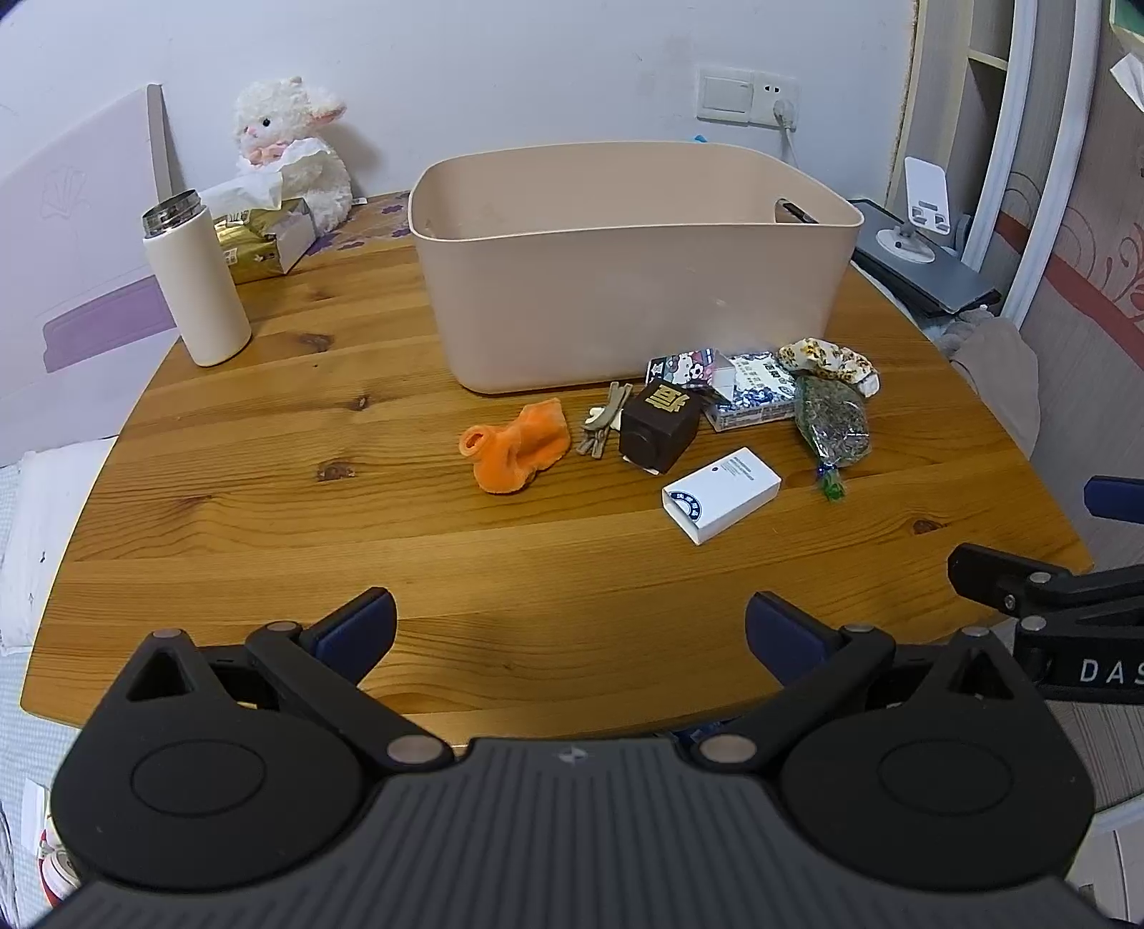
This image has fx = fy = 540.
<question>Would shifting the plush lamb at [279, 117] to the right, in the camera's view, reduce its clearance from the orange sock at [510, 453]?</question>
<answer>yes</answer>
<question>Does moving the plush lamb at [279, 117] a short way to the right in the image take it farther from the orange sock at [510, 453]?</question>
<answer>no</answer>
